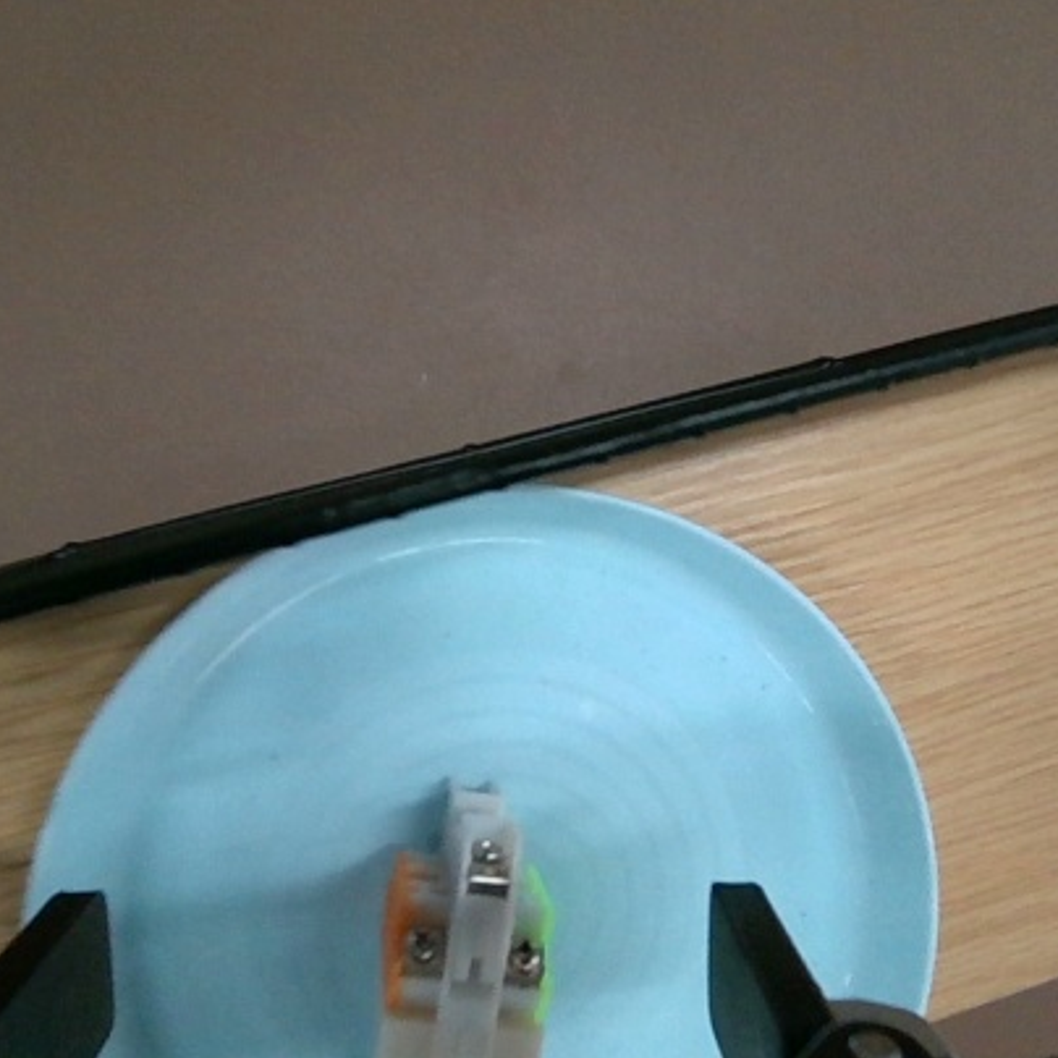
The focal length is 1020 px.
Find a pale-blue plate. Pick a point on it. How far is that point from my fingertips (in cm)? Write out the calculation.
Where the fingertips would meet: at (416, 910), depth ~ 16.4 cm
Pale-blue plate: at (682, 671), depth ~ 22.1 cm
Forward = object depth - fingertip depth = 22.1 - 16.4 = 5.7 cm
Right of the fingertips ~ 5.4 cm
Down from the fingertips ~ -3.1 cm
Total distance = sqrt(forward**2 + right**2 + down**2) = sqrt(5.7**2 + 5.4**2 + (-3.1)**2) = 8.4 cm
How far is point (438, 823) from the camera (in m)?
0.217
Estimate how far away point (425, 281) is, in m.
0.374
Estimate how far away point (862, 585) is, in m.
0.234
